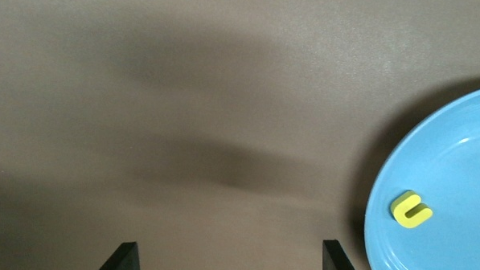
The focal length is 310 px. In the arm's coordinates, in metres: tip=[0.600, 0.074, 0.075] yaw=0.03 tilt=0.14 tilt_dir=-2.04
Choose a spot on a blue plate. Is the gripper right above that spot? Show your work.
Blue plate: at (451, 160)
Spot straight below the gripper: (243, 185)
Offset right in the picture ≈ 0.150 m
Offset up in the picture ≈ 0.022 m
Picture right, in the arm's axes = (cos(yaw), sin(yaw)) = (cos(0.03), sin(0.03)) = (1.000, 0.030)
Picture up, in the arm's axes = (-sin(yaw), cos(yaw)) = (-0.030, 1.000)
Move = offset right × picture right + offset up × picture up = 0.150 × (1.000, 0.030) + 0.022 × (-0.030, 1.000) = (0.149, 0.026) m
Target = tip + move = (0.600, 0.074) + (0.149, 0.026) = (0.749, 0.100) m
Distance to move = √(0.149² + 0.026²) = 0.151 m
Lined up (within 0.02 m)? 0.151 ≥ 0.02, so no
